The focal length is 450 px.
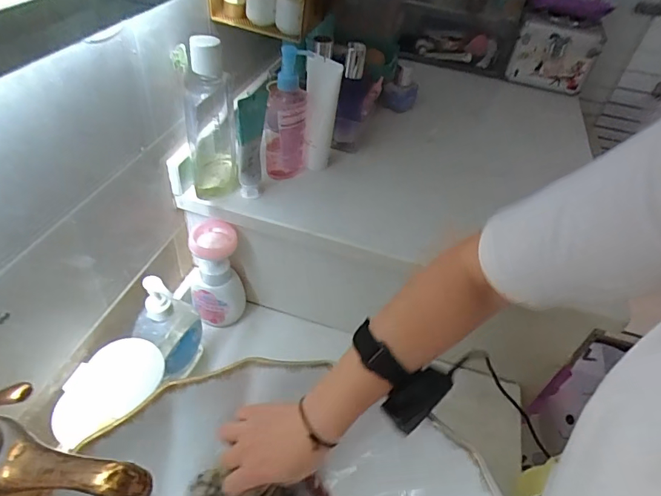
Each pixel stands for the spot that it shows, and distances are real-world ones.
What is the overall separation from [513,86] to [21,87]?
3.138 ft

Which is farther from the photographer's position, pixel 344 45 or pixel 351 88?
pixel 344 45

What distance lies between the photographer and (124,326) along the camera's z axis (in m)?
0.615

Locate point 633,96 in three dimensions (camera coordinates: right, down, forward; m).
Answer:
(0.794, -0.397, 1.176)

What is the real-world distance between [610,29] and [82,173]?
3.870ft

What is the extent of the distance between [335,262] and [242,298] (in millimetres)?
179

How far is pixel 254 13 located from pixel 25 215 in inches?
15.25

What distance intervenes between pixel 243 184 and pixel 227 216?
0.049 meters

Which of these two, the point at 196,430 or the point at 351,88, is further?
the point at 351,88

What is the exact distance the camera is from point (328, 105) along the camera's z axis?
64.1cm

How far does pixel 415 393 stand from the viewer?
42.2 centimetres

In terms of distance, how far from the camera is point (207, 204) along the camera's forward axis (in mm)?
606

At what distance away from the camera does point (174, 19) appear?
1.603ft

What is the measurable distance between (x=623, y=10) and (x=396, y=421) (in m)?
1.137

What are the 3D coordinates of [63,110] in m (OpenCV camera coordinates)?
(-0.239, -0.123, 0.402)

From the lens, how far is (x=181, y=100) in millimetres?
541

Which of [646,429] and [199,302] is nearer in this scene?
[646,429]

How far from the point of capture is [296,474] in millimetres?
428

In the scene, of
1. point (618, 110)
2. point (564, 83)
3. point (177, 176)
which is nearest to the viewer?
point (177, 176)

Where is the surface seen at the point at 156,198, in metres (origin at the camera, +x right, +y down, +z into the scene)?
(-0.242, -0.069, 0.624)

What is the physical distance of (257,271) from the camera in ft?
2.282

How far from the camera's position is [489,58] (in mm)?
1058

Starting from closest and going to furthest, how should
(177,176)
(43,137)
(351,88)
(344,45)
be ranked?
(43,137), (177,176), (351,88), (344,45)
